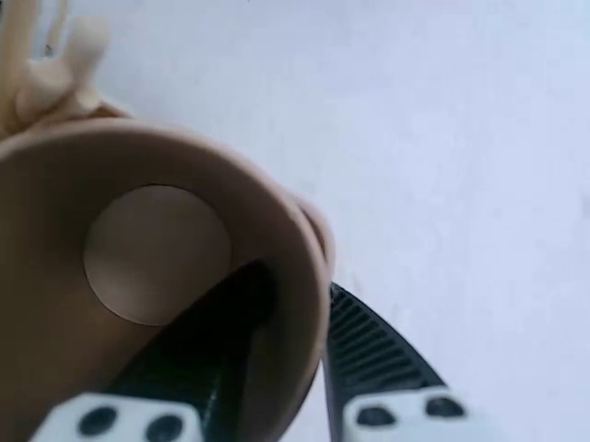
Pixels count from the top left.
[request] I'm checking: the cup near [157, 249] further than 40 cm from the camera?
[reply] no
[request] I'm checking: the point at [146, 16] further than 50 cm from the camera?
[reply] no
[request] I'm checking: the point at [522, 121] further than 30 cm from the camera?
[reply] no
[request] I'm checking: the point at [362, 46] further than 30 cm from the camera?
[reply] no
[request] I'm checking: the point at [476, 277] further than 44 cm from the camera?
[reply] no
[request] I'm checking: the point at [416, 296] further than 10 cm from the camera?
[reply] yes
